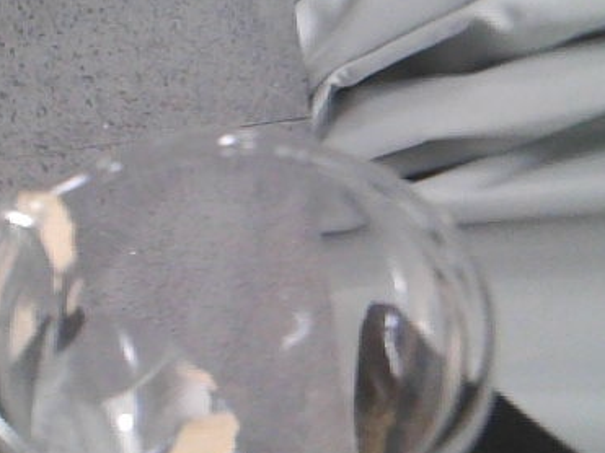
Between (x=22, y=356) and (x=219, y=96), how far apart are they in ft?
1.23

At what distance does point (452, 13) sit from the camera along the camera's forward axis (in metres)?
0.49

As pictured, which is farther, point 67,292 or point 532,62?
point 532,62

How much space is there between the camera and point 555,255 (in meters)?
0.55

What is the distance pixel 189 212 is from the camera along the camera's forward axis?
0.11 m

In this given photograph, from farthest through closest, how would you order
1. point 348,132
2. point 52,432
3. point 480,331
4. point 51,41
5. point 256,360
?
point 348,132
point 51,41
point 480,331
point 256,360
point 52,432

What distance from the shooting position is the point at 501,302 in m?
0.56

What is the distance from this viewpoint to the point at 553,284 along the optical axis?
21.75 inches

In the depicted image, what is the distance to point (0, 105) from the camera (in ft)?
0.99

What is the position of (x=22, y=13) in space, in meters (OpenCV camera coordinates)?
(-0.115, -0.087, 0.315)

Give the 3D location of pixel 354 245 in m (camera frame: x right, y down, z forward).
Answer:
(0.007, 0.003, 0.114)

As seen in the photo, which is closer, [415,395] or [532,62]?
[415,395]

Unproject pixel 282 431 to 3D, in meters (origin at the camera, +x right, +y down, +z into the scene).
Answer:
(-0.003, 0.027, 0.110)

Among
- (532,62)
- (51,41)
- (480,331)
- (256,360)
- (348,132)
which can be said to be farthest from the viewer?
(348,132)

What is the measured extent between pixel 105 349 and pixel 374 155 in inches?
17.78

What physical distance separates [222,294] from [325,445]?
0.02 meters

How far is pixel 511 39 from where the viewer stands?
1.589 feet

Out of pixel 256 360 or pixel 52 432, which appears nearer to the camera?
pixel 52 432

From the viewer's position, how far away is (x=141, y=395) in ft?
0.35

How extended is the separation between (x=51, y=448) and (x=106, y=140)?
0.29 meters

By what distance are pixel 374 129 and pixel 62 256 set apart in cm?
46.2

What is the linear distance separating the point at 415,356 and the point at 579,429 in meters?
0.47

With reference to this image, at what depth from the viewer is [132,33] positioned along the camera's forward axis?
15.04 inches
